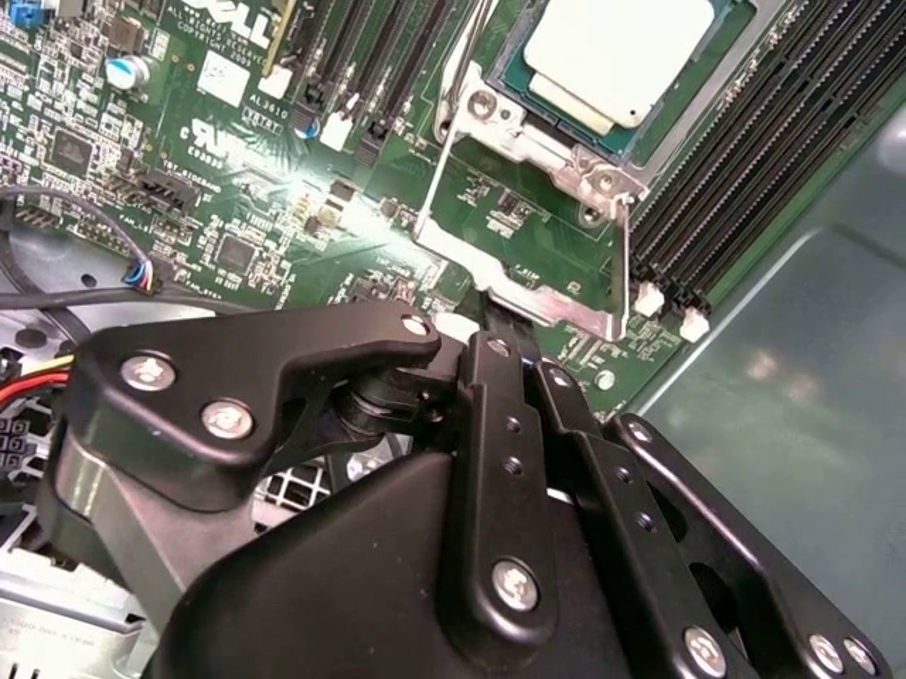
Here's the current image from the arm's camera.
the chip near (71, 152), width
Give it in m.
The chip near (71, 152): about 0.012m.
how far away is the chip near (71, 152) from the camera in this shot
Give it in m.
Roughly 0.178m.
